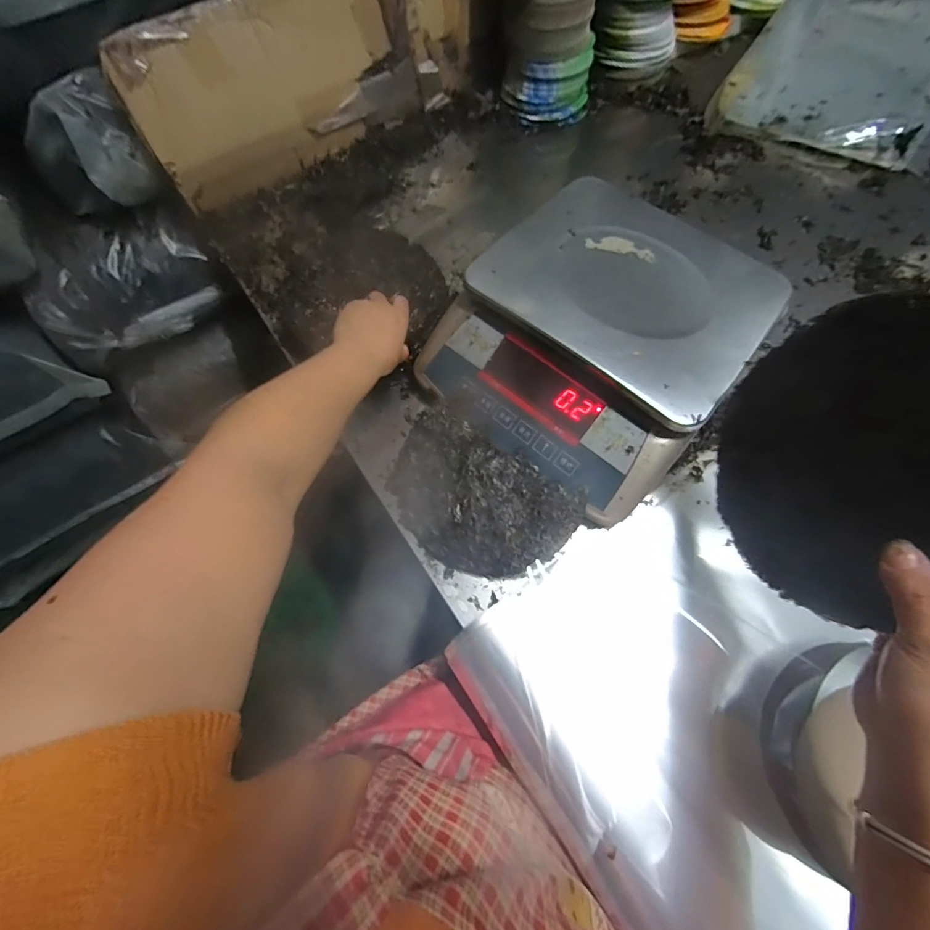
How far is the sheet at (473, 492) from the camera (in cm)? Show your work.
Edges: (399, 452), (554, 556)
Real size ≈ 20.0 cm
Size in pixels = √((554 − 399)² + (556 − 452)²) = 187 px
Focal length ≈ 430 px
Depth = focal length × real size ÷ size in pixels = 430 × 20.0 ÷ 187 = 46.0 cm
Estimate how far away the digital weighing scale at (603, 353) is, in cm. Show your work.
Edges: (679, 218), (507, 451)
Real size ≈ 31.3 cm
Size in pixels = √((679 − 507)² + (451 − 218)²) = 290 px
Depth = focal length × real size ÷ size in pixels = 430 × 31.3 ÷ 290 = 46.4 cm
